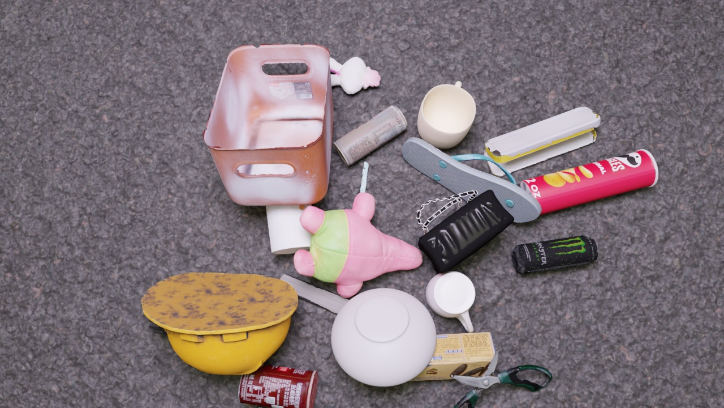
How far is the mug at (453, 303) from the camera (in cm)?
88.5
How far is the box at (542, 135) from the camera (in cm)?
95.7
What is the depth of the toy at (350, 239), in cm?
89.9
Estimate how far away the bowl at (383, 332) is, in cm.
85.4
